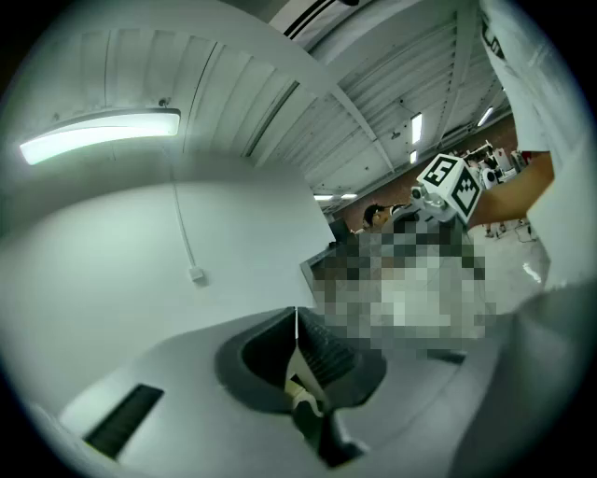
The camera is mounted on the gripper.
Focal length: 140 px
In this image, the depth of point (x=288, y=115) is roughly 1.11 m.
By my estimate, point (x=249, y=202) is 1.39 m from the camera.
When point (x=319, y=175) and point (x=173, y=303) are compared by camera distance, the farther is point (x=319, y=175).
Comparing point (x=246, y=178) with point (x=291, y=196), the nearer to the camera is point (x=246, y=178).
The distance between the camera and point (x=214, y=240) comes out to 1.04 m.
The distance separating point (x=246, y=178) and point (x=249, y=202) is roughly 0.31 m.
